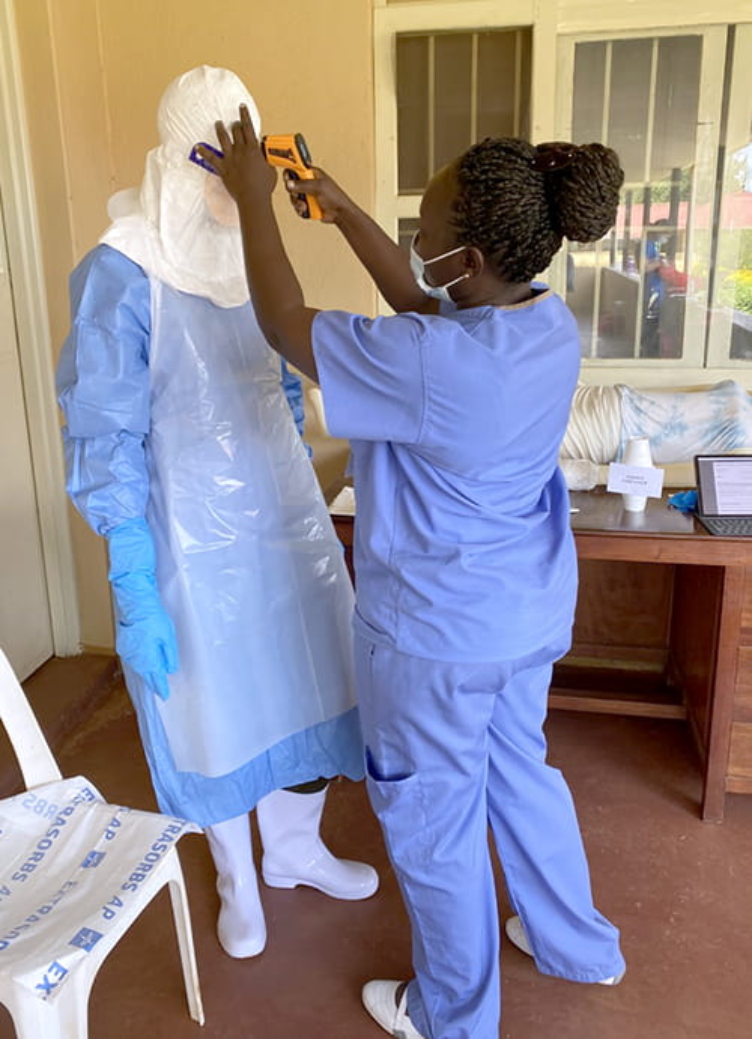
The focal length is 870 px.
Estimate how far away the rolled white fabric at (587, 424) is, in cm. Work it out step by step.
Edge pixels: (594, 384), (594, 464)
Real size: about 22.2 cm
Size in pixels = 464 - 384 = 80 px
Distance = focal length * real size / size in pixels = 870 * 22.2 / 80 = 241.4 cm
